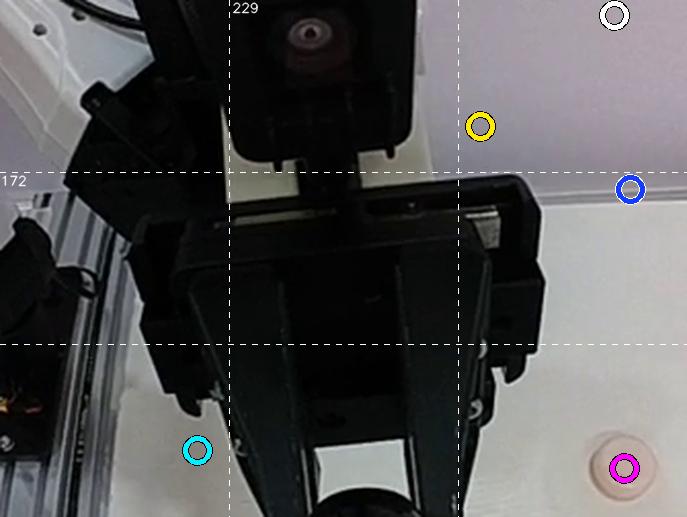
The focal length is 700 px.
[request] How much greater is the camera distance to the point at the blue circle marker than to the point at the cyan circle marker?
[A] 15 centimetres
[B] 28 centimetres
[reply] B
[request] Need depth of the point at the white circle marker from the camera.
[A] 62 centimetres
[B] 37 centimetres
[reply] A
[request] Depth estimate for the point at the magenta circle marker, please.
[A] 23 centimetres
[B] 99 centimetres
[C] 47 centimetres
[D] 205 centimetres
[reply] C
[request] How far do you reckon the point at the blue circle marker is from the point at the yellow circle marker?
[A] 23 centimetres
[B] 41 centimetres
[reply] A
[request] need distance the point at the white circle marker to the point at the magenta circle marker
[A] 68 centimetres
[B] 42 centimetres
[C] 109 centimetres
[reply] B
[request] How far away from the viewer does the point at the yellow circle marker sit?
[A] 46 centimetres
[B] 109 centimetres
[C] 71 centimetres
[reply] C
